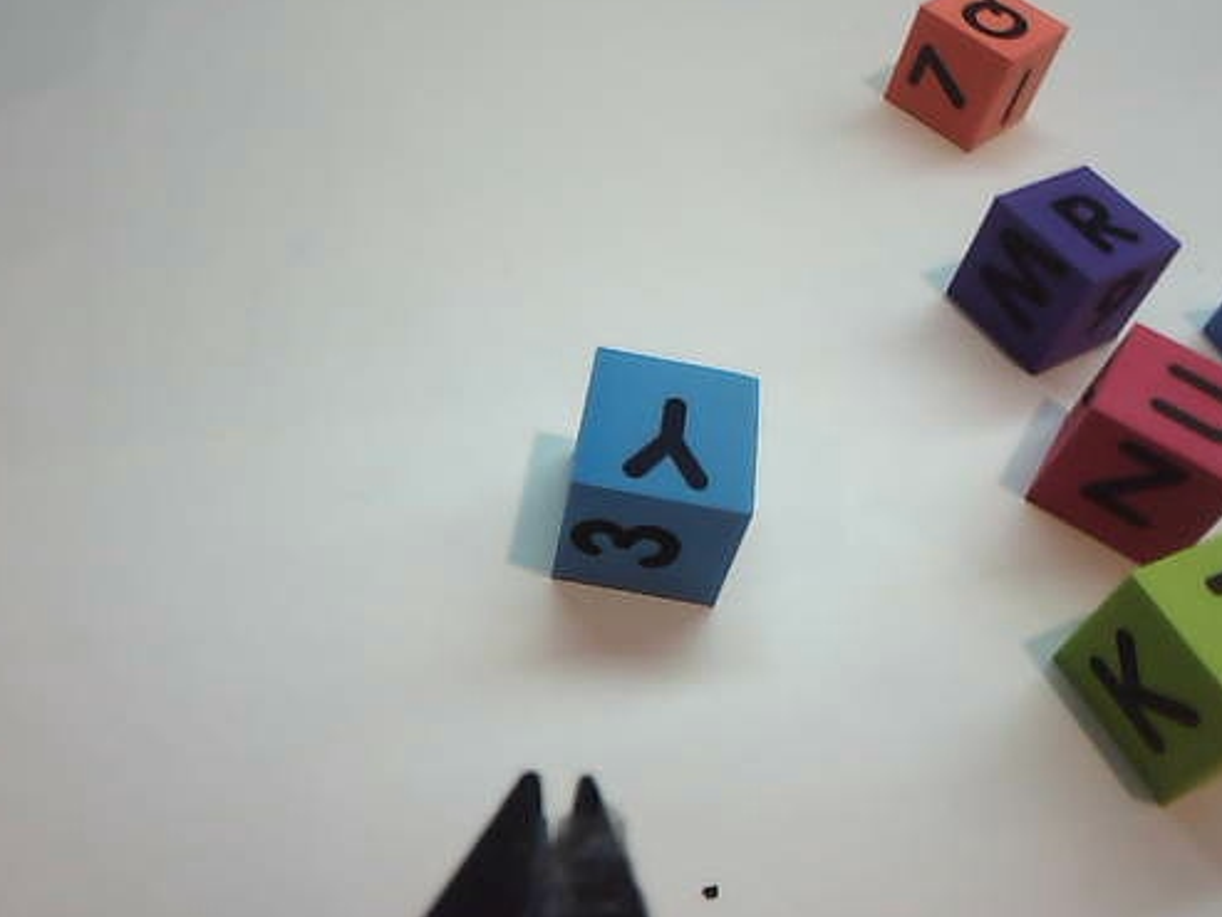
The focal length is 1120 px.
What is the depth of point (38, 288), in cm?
37.0
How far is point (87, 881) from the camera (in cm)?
26.1
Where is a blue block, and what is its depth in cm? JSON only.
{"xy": [655, 521], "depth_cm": 30.6}
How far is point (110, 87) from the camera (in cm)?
44.2
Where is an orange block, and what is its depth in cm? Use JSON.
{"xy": [980, 45], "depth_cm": 49.1}
